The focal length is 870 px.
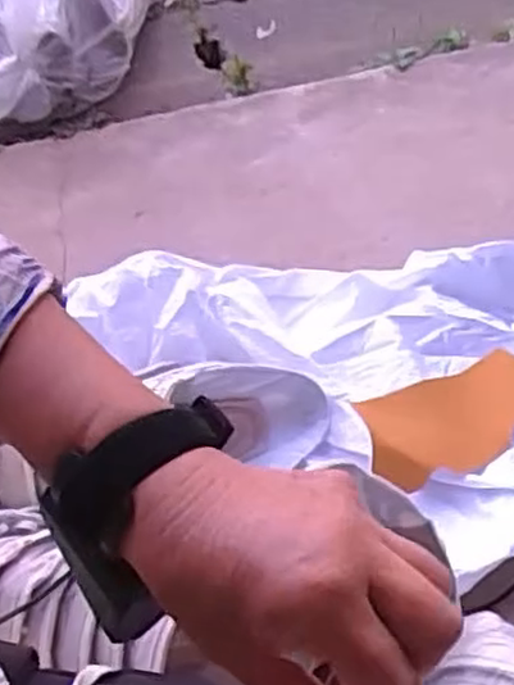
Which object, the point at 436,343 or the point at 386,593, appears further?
the point at 436,343

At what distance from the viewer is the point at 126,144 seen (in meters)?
1.433

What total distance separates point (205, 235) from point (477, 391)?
0.508 metres

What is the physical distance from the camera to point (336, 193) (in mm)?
1298

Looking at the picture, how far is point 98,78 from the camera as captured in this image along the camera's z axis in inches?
59.14

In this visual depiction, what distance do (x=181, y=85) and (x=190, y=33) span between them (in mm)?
263

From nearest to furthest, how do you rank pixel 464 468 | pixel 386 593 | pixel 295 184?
pixel 386 593 < pixel 464 468 < pixel 295 184

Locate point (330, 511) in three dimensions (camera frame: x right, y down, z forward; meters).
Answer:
(0.026, 0.060, 0.303)

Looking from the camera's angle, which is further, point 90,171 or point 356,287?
point 90,171

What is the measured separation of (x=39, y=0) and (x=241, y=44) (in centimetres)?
44.0

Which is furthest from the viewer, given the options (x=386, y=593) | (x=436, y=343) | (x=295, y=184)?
(x=295, y=184)

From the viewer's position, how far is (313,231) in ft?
4.118

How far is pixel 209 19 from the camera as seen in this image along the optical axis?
1780 mm

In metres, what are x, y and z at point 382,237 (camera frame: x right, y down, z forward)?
(0.176, -0.146, 1.241)

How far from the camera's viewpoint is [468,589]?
778 mm

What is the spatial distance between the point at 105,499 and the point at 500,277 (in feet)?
2.778

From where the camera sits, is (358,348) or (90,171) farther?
(90,171)

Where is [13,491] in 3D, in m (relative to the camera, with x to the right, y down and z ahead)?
(-0.236, 0.145, 0.824)

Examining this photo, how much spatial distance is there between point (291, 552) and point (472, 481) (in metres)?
0.625

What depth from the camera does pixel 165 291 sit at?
40.05 inches

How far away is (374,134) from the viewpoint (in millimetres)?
1374

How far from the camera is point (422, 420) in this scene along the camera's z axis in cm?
91.6

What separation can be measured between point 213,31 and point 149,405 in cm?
156.1
